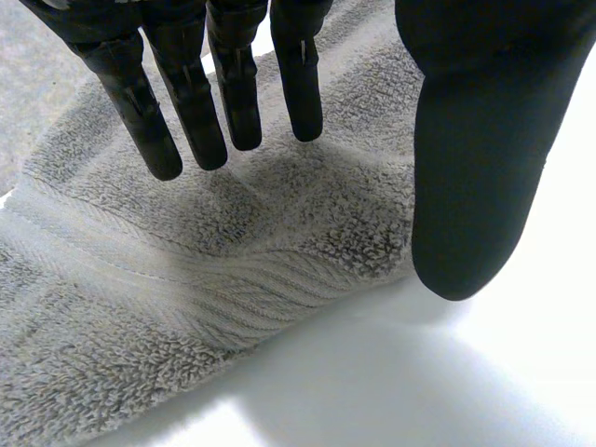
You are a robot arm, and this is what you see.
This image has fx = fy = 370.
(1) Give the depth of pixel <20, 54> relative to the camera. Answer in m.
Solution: 0.522 m.
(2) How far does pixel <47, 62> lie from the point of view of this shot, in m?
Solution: 0.543 m.
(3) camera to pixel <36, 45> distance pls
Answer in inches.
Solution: 20.9 in.
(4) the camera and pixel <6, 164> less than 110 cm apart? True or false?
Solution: True.
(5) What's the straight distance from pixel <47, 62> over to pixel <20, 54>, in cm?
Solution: 3.2 cm.
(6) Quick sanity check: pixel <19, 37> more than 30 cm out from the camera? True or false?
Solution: True.
